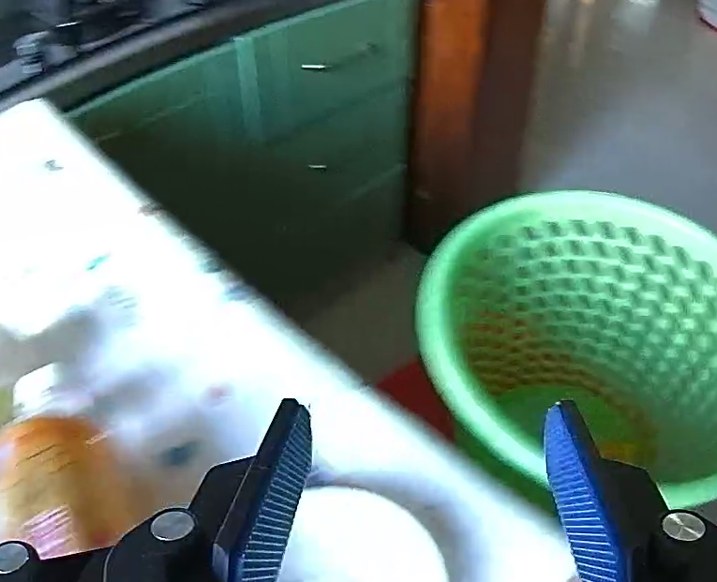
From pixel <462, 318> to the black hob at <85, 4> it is 80.9 cm.
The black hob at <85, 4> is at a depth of 79.7 cm.
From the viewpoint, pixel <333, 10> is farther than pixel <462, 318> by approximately 45.1 cm.
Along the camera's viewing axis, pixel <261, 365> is 31.8 cm out.
